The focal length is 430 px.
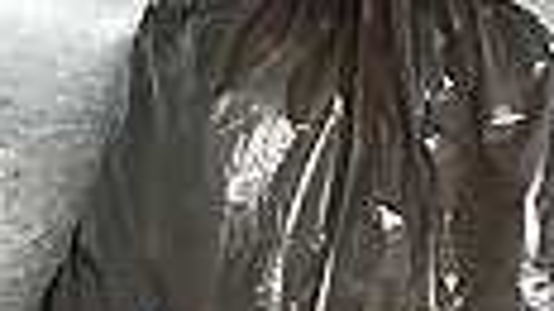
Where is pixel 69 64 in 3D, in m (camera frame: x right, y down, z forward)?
(-0.142, -0.062, 0.281)

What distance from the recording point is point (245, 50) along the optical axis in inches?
5.18

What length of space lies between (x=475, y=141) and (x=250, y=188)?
3.26 inches

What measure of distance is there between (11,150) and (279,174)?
22.0 centimetres

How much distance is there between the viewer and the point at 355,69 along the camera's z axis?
14.6cm

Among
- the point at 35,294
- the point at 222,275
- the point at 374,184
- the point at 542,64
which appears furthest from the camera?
the point at 35,294

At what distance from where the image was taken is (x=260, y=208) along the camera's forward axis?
4.61 inches

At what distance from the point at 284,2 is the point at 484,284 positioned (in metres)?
0.109

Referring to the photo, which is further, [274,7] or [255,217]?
[274,7]

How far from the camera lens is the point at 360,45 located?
0.157 meters

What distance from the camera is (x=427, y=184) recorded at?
14.2cm

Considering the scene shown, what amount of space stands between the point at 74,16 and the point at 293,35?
0.213 m

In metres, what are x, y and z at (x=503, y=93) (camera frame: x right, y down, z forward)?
(0.078, -0.022, 0.160)

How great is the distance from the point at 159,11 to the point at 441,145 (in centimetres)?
11.2

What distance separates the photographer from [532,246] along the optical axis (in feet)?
0.461

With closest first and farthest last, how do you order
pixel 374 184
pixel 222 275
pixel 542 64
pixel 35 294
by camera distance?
pixel 222 275
pixel 374 184
pixel 542 64
pixel 35 294

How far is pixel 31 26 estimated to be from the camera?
10.57 inches

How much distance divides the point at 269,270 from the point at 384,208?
4.2cm

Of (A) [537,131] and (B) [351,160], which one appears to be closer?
(B) [351,160]

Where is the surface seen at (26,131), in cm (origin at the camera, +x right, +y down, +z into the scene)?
(-16.3, -1.5, 26.5)

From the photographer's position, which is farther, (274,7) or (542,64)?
(542,64)

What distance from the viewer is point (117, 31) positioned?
0.299 meters

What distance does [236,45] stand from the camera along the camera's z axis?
13.2cm
